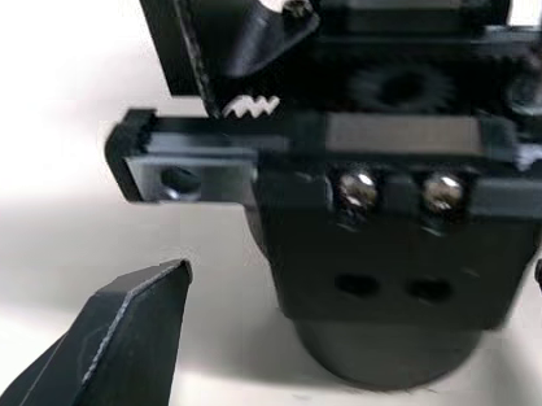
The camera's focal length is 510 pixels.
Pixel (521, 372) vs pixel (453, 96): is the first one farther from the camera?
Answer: yes
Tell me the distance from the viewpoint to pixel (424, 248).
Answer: 6.1 centimeters
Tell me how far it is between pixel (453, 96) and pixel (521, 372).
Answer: 6.5 centimeters
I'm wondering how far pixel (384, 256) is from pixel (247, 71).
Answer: 3.4 centimeters
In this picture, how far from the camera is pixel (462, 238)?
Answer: 5.9 centimeters
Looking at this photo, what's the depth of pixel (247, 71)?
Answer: 7.7 centimeters
